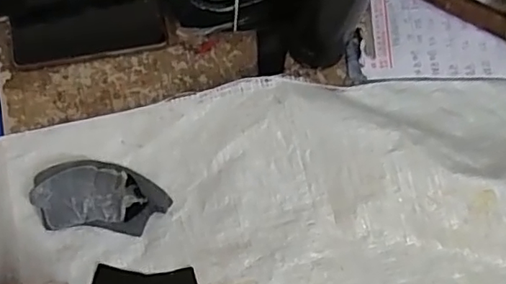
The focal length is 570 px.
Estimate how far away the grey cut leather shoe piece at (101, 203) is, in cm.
52.8
